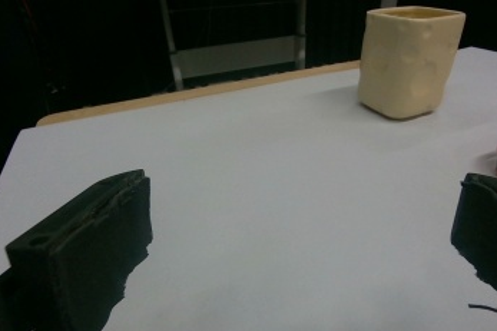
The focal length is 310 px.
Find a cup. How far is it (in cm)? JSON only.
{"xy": [411, 32], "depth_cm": 31.0}
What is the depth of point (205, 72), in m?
1.753
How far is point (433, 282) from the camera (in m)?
0.188
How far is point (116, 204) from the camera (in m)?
0.072
